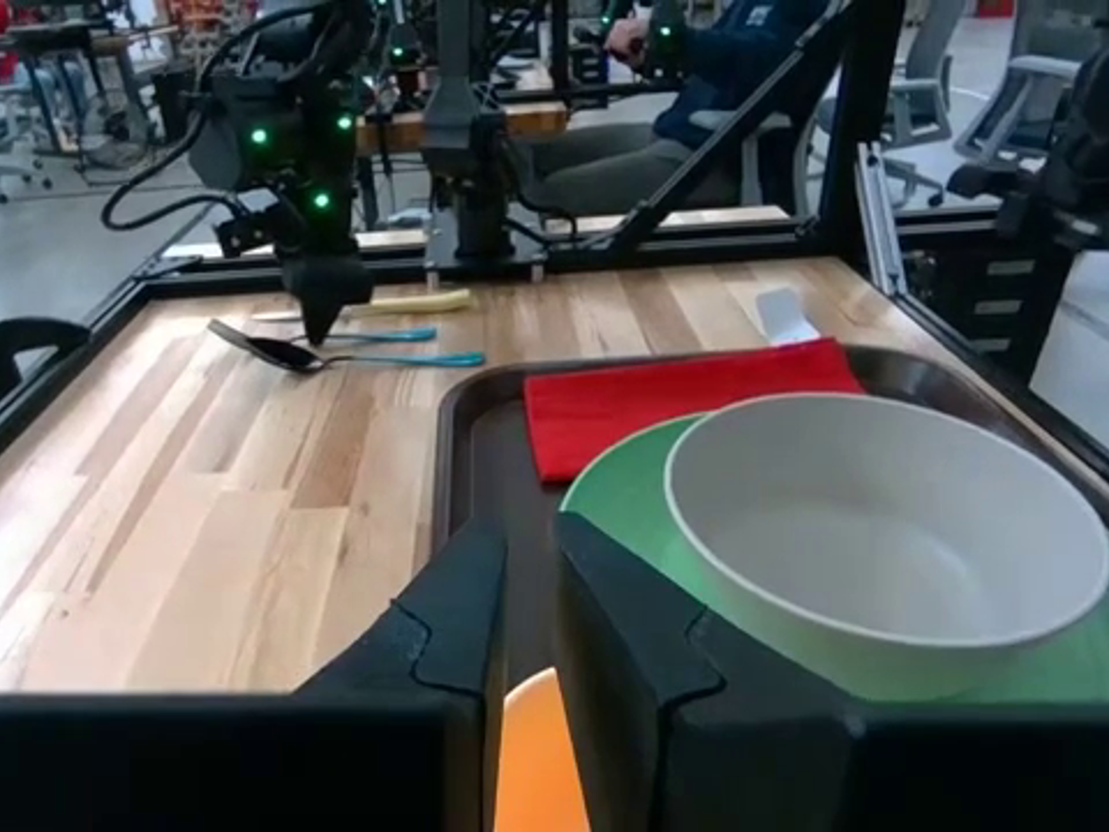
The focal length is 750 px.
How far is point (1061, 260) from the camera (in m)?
0.746
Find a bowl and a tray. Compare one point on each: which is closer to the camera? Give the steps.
Bowl: pixel (902, 546), depth ≈ 37.8 cm
Tray: pixel (490, 488), depth ≈ 48.0 cm
Depths: 37.8 < 48.0
Closer: bowl
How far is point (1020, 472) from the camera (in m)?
0.335
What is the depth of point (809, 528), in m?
0.400
